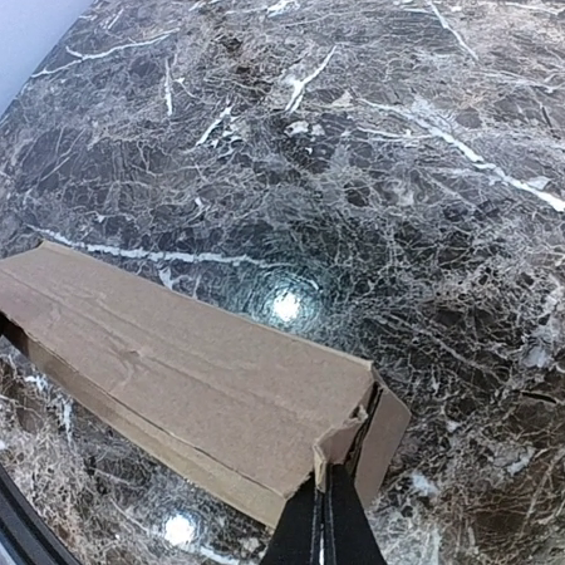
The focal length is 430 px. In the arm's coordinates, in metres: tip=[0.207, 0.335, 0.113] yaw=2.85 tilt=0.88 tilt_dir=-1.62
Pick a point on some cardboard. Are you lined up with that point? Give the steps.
Cardboard: at (242, 404)
Spot straight below the gripper: (387, 459)
Error right in the picture ≈ -0.023 m
Error up in the picture ≈ 0.019 m
Picture right, in the arm's axes = (cos(yaw), sin(yaw)) = (cos(2.85), sin(2.85)) = (-0.958, 0.287)
Picture up, in the arm's axes = (-sin(yaw), cos(yaw)) = (-0.287, -0.958)
Move = error right × picture right + error up × picture up = -0.023 × (-0.958, 0.287) + 0.019 × (-0.287, -0.958) = (0.017, -0.025) m
New position = tip + move = (0.207, 0.335) + (0.017, -0.025) = (0.224, 0.310) m
Distance to move = √(0.017² + (-0.025)²) = 0.030 m
Lined up (within 0.02 m)? 0.030 ≥ 0.02, so no
